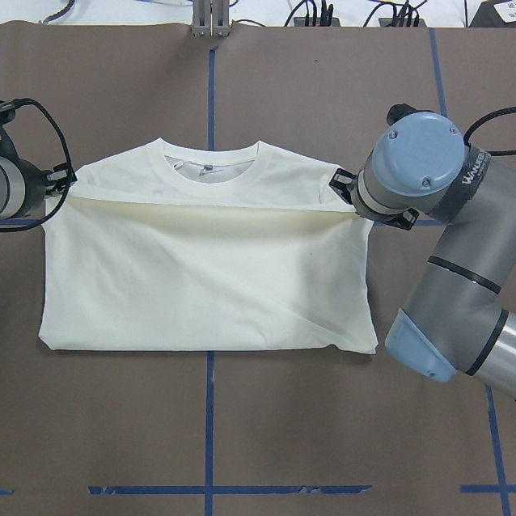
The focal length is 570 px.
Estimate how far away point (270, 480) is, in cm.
76.4
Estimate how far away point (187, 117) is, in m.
0.974
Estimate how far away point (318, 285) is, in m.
0.838
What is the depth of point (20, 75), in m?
0.990
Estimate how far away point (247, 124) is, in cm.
97.1
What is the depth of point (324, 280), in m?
0.840
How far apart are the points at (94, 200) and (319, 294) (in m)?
0.368
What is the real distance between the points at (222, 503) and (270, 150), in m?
0.552
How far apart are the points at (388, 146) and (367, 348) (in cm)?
35.7
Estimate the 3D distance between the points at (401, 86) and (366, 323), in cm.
45.9
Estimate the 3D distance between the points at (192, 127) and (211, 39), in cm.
18.7
